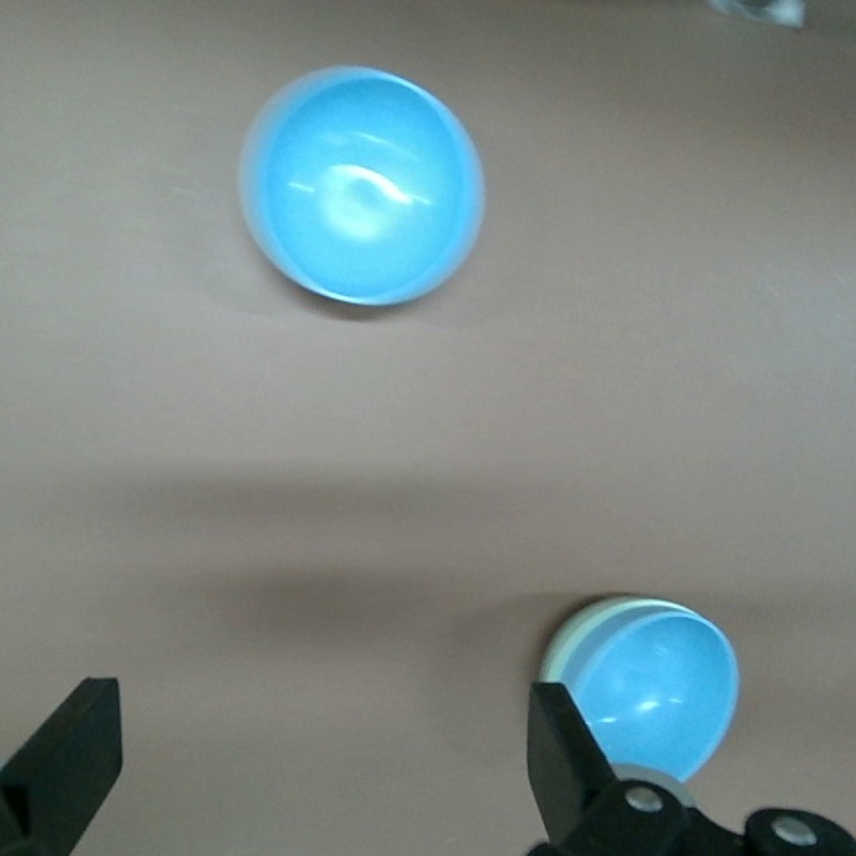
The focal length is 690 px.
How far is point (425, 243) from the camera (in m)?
0.438
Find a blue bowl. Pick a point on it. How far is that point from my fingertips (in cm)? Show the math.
Where the fingertips would meet: pixel (327, 697), depth ≈ 16.4 cm
Blue bowl: pixel (359, 182), depth ≈ 44.4 cm
Forward = object depth - fingertip depth = 44.4 - 16.4 = 28.0 cm
Right of the fingertips ≈ 0.3 cm
Down from the fingertips ≈ -22.5 cm
Total distance = √(forward² + right² + down²) = √(28.0² + 0.3² + (-22.5)²) = 35.9 cm
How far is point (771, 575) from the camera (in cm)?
53.1
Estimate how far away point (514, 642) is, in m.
0.506
